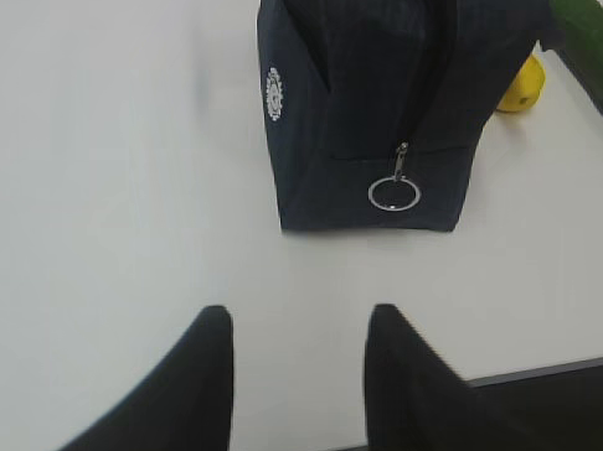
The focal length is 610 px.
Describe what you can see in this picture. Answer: A dark navy bag with a ring zipper pull lies on a white table, with something yellow and something green partly in view at the upper right and two dark gripper fingers at the bottom.
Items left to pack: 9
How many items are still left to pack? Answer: There are 9 items left to pack.
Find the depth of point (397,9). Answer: 0.292 m
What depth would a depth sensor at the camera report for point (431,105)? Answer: 0.318 m
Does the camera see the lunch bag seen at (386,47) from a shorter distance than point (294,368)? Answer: Yes
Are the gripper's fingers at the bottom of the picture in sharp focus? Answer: No, they look dark and blurry.
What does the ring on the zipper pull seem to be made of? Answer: It seems to be made of shiny metal.
